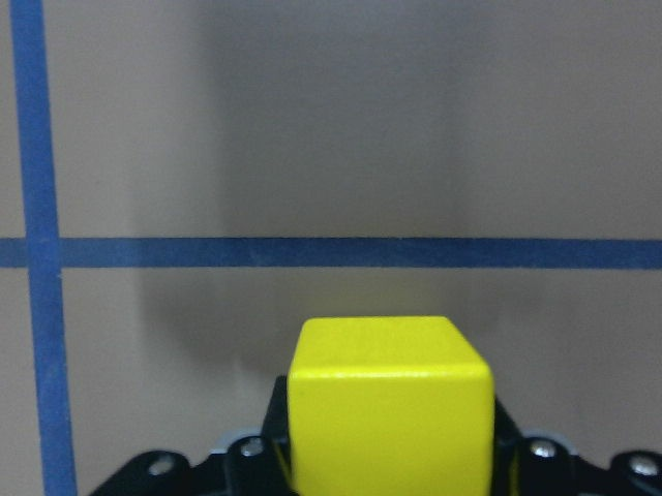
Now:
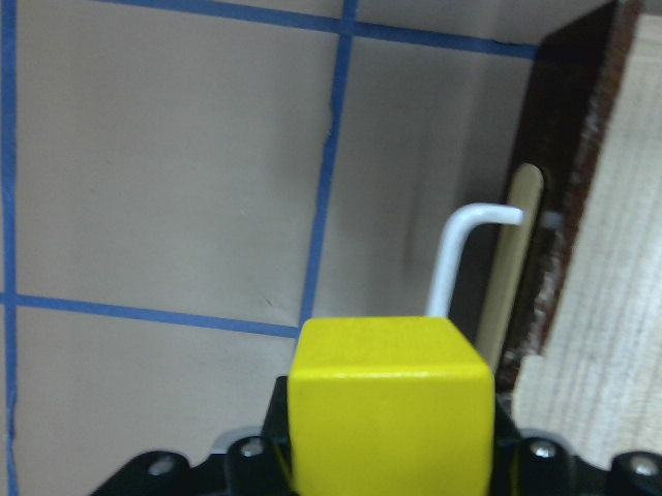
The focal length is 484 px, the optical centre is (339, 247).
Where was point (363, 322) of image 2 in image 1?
moved
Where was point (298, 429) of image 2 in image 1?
moved
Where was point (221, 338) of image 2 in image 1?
out of view
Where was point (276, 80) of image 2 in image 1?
[616, 377]
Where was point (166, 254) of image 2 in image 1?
out of view
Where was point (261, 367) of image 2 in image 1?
out of view
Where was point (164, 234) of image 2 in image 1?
out of view
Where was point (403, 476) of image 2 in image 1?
moved
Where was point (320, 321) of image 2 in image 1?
moved
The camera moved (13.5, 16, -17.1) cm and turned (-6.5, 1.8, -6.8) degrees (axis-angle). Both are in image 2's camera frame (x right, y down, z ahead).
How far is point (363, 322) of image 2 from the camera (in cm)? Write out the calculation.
Match in image 1: it moved, so can't triangulate
Estimated depth ≈ 15.3 cm
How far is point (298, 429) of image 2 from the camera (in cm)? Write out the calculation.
Match in image 1: it moved, so can't triangulate
Estimated depth ≈ 11.9 cm
